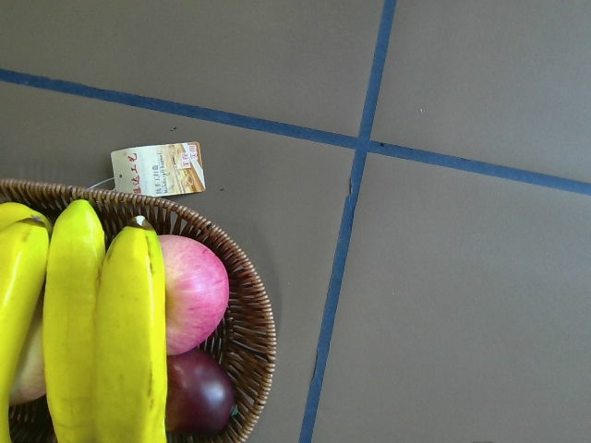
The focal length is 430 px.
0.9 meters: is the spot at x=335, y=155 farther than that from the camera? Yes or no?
No
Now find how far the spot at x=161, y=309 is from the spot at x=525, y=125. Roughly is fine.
0.33 meters
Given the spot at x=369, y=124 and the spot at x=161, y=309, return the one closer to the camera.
The spot at x=161, y=309
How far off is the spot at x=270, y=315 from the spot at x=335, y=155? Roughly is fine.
0.14 meters
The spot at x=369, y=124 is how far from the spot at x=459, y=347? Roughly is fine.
0.21 meters
